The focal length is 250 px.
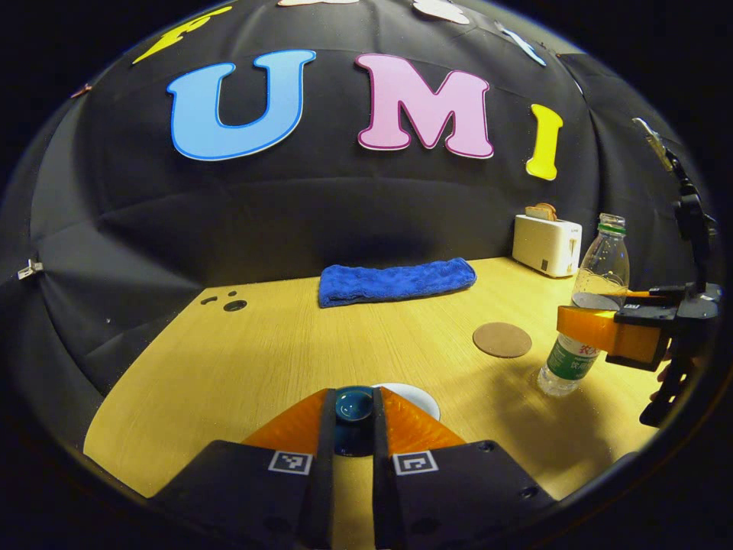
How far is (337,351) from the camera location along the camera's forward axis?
1.064 ft

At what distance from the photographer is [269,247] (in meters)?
0.518

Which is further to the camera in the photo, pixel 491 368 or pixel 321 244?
pixel 321 244

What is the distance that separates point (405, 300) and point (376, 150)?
1.195 feet

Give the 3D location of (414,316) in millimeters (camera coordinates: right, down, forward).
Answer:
(85, 82, 410)

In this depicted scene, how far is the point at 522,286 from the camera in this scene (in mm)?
492

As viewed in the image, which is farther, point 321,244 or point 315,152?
point 321,244

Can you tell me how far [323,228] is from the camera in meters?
0.524

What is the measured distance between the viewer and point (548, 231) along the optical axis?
49.4 cm

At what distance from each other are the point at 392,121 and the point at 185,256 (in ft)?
1.944

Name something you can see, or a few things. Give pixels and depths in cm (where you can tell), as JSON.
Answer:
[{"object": "teal teacup lid", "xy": [353, 406], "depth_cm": 12.1}, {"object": "wooden table", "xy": [256, 359], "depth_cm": 30.0}, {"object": "bottle", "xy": [604, 263]}, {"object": "white toaster", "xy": [547, 242], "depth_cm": 51.0}, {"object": "folded blue towel", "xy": [395, 280], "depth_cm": 54.3}, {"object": "white teacup", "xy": [421, 397], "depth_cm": 17.9}]

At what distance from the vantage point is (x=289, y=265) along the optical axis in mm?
557

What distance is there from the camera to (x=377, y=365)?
0.290 metres

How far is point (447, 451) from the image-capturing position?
0.216 ft

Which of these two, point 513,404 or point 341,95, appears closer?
point 513,404

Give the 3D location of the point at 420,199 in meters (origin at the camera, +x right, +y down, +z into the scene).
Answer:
(0.130, -0.202, 0.540)

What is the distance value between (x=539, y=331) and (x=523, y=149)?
1.915ft

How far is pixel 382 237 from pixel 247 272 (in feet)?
1.118
